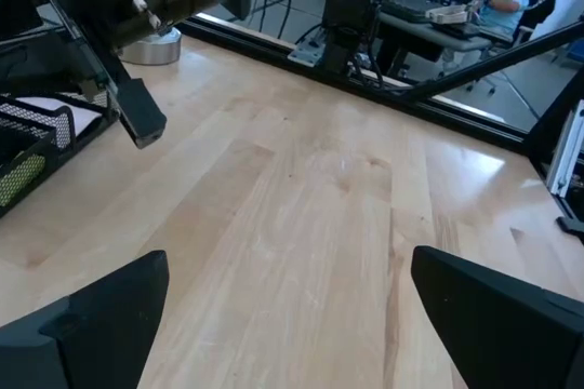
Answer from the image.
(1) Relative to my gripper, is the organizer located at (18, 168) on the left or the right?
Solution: Easy: left.
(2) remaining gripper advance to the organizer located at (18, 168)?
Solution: 5.8in from the fingertips.
